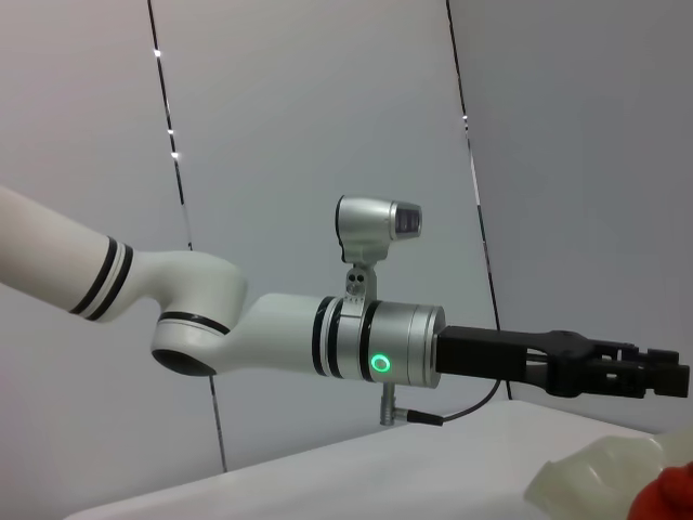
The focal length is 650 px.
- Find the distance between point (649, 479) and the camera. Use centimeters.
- 50.3 centimeters.
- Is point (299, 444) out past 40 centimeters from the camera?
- yes
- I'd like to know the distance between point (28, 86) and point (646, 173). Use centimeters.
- approx 69.7 centimeters
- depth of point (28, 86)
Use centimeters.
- It's about 78.3 centimeters away.
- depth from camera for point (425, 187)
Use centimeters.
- Around 92.5 centimeters.
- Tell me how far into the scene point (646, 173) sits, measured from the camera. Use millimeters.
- I'd estimate 657 millimeters.
